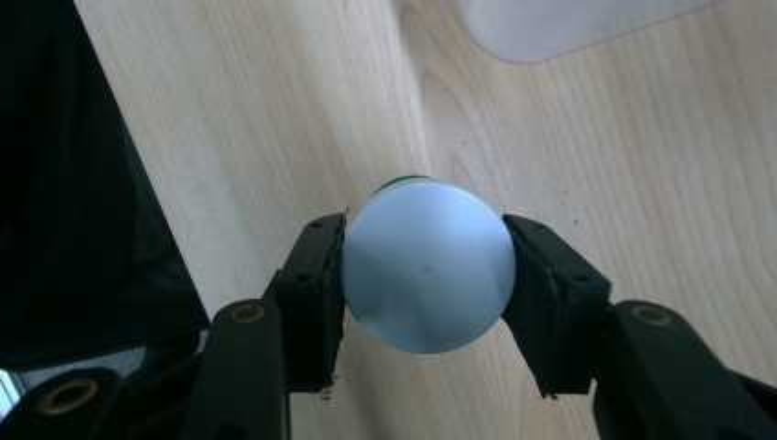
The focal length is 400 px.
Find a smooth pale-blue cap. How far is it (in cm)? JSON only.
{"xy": [427, 277], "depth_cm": 8.8}
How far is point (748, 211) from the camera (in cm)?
17.6
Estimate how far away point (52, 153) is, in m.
0.232
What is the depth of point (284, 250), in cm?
18.2
